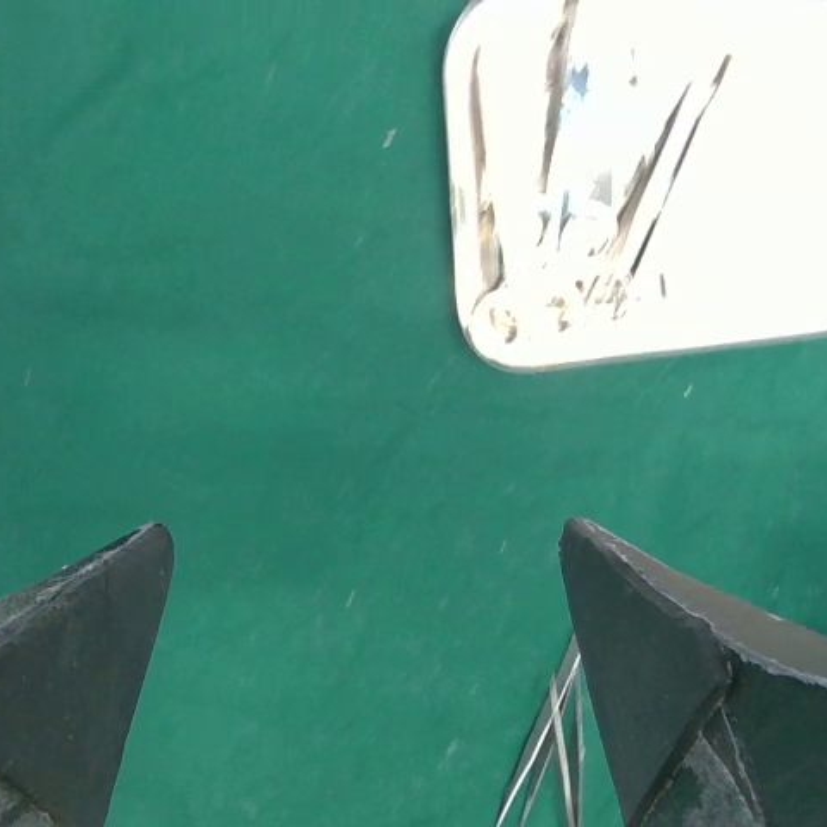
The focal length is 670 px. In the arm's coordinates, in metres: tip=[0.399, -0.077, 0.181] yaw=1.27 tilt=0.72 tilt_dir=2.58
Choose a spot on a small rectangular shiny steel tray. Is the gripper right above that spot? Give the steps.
Small rectangular shiny steel tray: at (674, 167)
Where the gripper would land: (299, 419)
Error right in the picture ~ 0.184 m
Error up in the picture ~ 0.121 m
Picture right, in the arm's axes = (cos(yaw), sin(yaw)) = (cos(1.27), sin(1.27)) = (0.296, 0.955)
Picture up, in the arm's axes = (-sin(yaw), cos(yaw)) = (-0.955, 0.296)
Move = error right * picture right + error up * picture up = 0.184 * (0.296, 0.955) + 0.121 * (-0.955, 0.296) = (-0.061, 0.212) m
Goal = tip + move = (0.399, -0.077) + (-0.061, 0.212) = (0.338, 0.135) m
Distance to move = sqrt((-0.061)**2 + 0.212**2) = 0.221 m
Lined up (within 0.02 m)? 0.221 >= 0.02, so no
